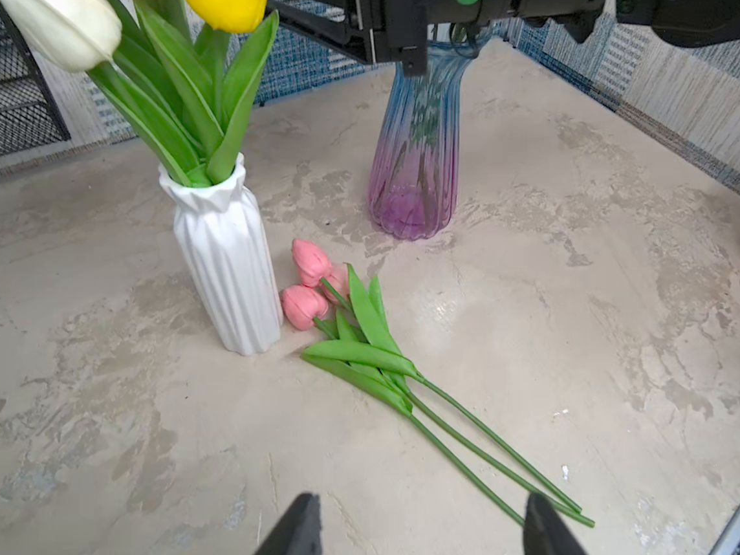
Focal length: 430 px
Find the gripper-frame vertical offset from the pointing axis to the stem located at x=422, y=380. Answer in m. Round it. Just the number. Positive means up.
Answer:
-0.17
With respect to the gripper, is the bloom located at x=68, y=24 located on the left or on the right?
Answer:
left
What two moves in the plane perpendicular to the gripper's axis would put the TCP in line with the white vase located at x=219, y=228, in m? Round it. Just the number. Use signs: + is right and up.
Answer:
(-0.14, -0.02)
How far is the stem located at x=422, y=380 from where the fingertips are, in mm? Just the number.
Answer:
291
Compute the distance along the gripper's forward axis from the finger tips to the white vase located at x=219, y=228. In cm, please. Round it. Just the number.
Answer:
21
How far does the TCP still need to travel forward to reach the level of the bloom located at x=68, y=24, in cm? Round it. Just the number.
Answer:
13
